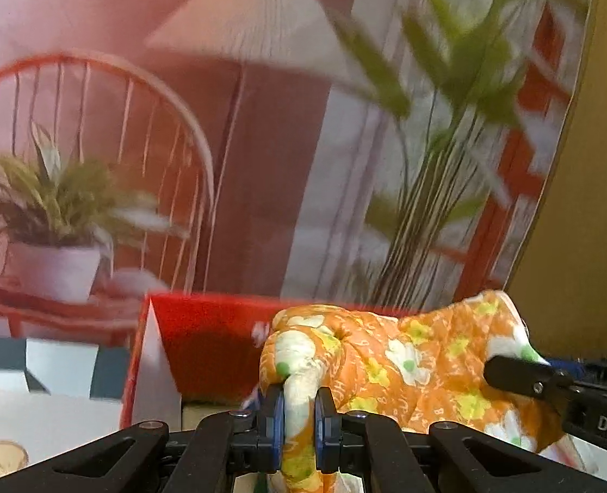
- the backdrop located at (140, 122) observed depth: 17.4 in
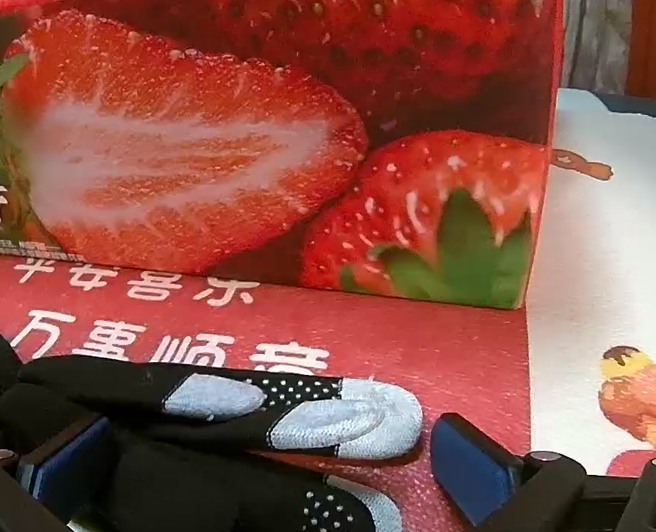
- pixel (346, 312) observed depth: 8.4 in
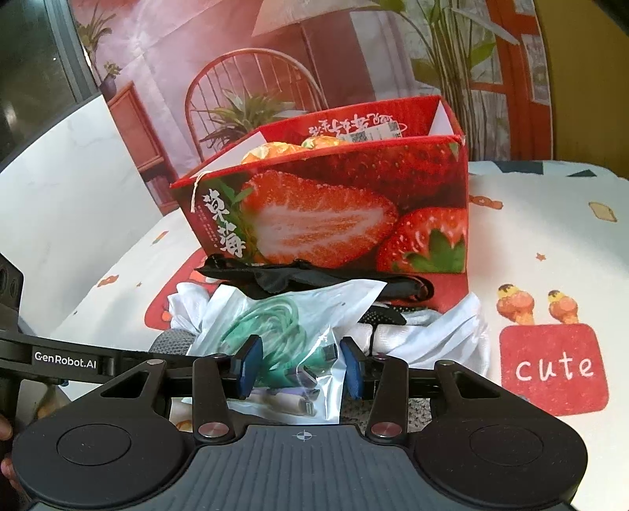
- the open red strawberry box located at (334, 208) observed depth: 9.9 in
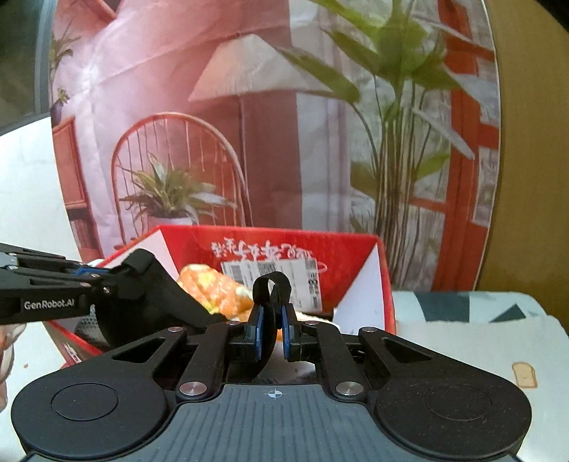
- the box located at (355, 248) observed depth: 11.6 in
